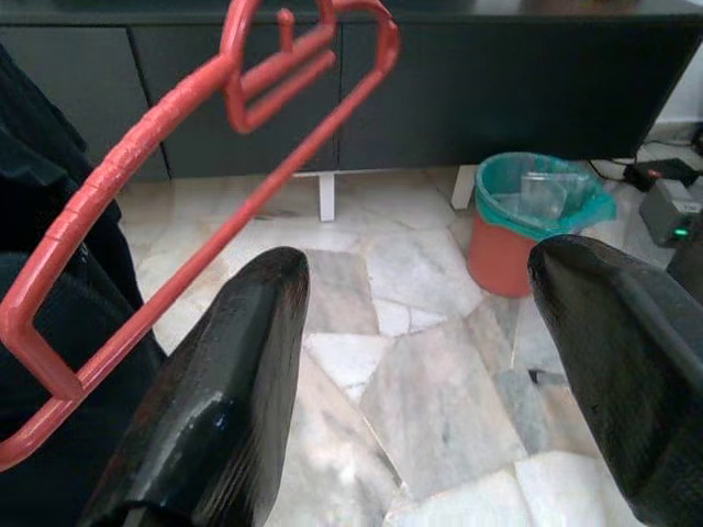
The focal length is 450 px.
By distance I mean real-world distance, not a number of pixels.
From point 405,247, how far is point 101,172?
102.5 cm

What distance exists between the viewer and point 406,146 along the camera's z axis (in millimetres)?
986

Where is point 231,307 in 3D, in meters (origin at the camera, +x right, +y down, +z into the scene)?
(-0.019, 0.007, 0.068)

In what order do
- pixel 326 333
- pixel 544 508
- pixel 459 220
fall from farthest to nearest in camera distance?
pixel 459 220 → pixel 326 333 → pixel 544 508

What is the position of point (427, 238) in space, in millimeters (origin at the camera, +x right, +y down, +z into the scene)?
(193, -56, 1163)

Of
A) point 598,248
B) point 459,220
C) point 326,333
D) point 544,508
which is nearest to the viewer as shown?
point 598,248

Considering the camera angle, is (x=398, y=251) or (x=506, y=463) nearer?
(x=506, y=463)

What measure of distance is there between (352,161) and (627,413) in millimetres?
961

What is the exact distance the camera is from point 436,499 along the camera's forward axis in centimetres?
71.7

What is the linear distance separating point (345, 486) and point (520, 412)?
1.157 ft

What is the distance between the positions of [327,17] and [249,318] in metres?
0.193

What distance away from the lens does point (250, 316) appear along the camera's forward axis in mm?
66

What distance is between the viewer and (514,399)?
850mm

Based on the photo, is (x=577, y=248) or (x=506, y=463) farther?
(x=506, y=463)

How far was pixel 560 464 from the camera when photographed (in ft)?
2.515

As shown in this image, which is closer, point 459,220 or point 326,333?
point 326,333

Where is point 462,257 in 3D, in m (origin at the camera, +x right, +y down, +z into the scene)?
(0.275, -0.007, 1.122)

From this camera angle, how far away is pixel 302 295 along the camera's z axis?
9.3 cm

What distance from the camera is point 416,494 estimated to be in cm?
72.1

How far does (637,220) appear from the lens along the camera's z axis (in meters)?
1.304

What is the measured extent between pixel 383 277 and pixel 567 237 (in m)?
0.966

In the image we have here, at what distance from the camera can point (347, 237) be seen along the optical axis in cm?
115.3

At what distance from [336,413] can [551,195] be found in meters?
0.612
